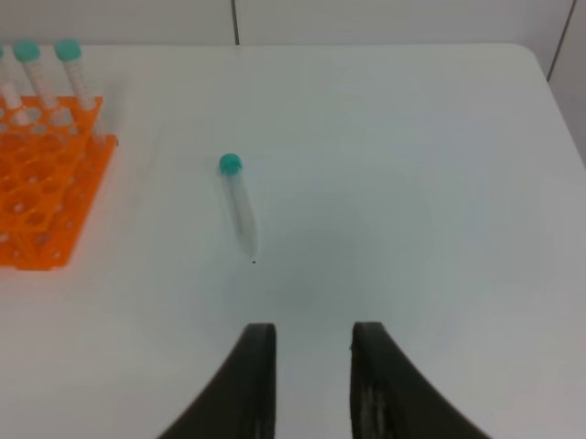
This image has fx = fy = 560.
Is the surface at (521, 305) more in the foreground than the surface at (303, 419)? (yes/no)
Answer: No
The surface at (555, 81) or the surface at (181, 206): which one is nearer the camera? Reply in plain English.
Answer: It looks like the surface at (181, 206) is nearer.
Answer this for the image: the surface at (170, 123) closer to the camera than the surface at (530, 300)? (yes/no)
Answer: No
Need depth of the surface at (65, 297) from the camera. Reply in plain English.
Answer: Depth: 0.452m.
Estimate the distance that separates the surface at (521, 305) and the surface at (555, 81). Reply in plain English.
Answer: 0.400m
